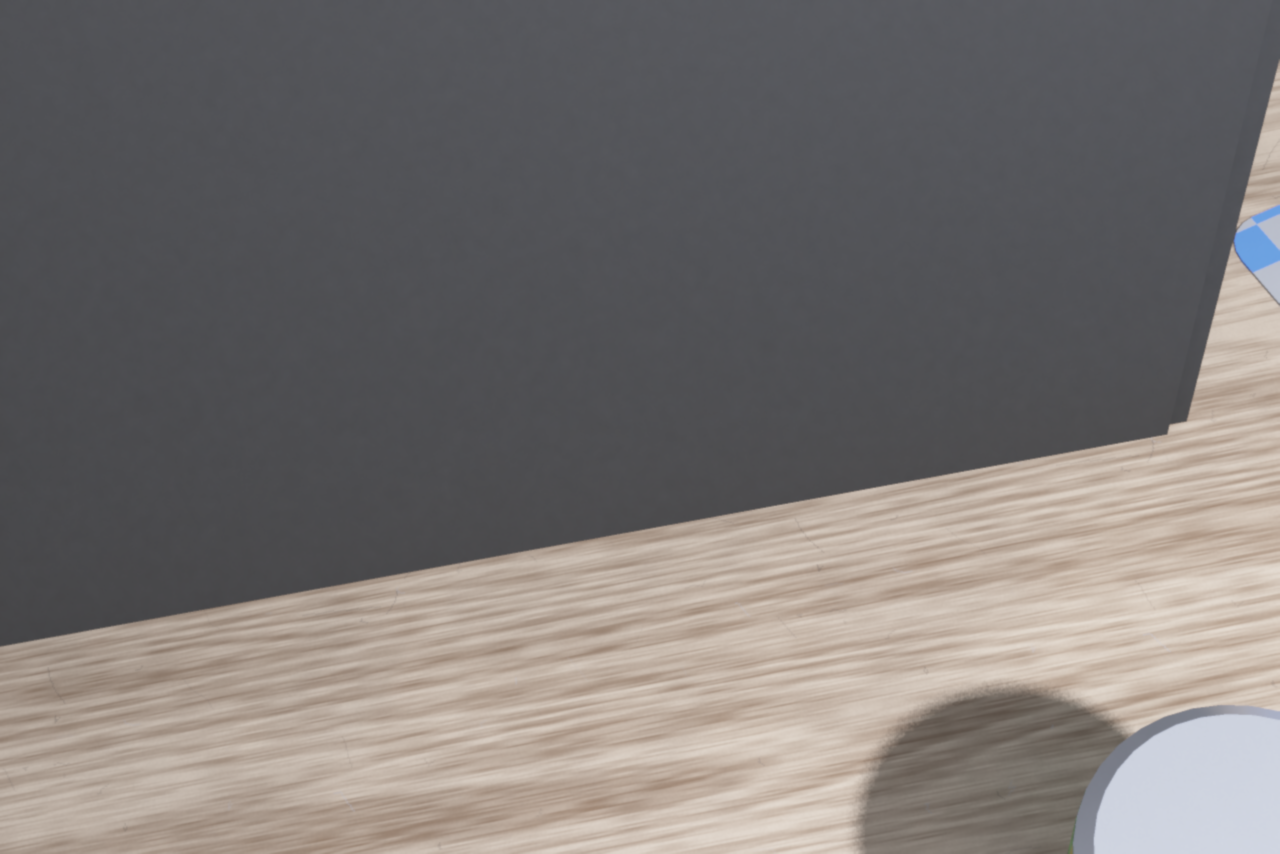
the spot at pixel 704,413 observed depth (cm):
49
depth to the spot at pixel 1220,219 (cm):
45
depth to the spot at pixel 51,368 (cm):
43
measured distance the spot at pixel 1103,813 to the spot at pixel 943,77 (cm):
17
Euclidean the spot at pixel 51,368–the spot at pixel 1235,713 (cm):
30
